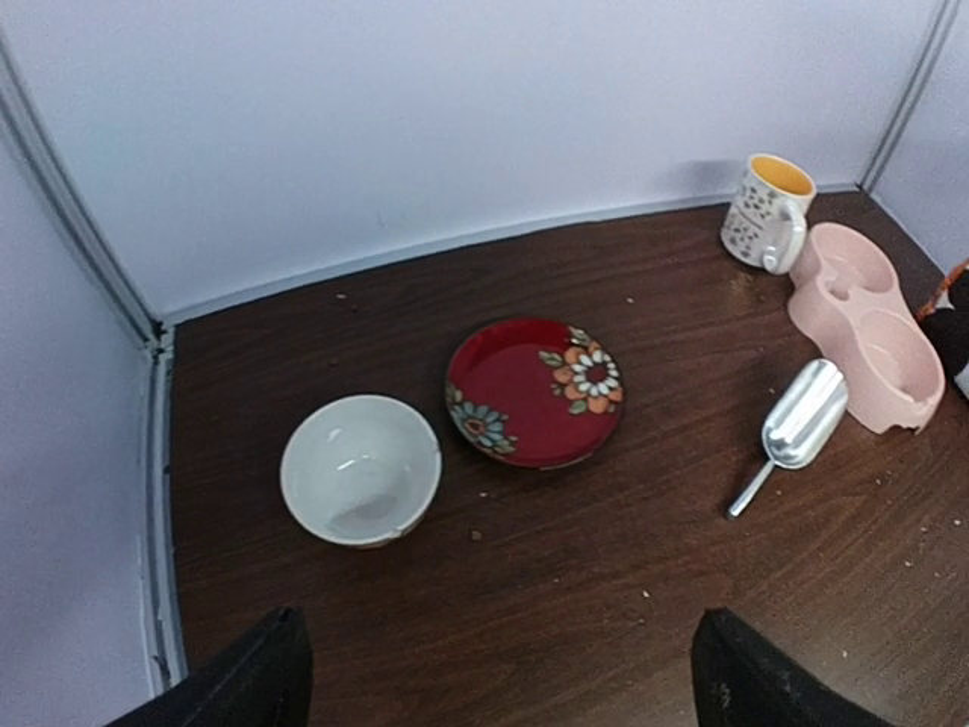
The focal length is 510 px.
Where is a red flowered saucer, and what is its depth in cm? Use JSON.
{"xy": [533, 393], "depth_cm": 45.5}
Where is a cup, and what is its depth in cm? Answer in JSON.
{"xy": [765, 227], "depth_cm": 51.7}
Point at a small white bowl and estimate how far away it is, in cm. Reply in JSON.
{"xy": [361, 462], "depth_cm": 39.3}
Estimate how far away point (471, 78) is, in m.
0.44
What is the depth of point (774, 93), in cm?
55.2
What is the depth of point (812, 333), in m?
0.51
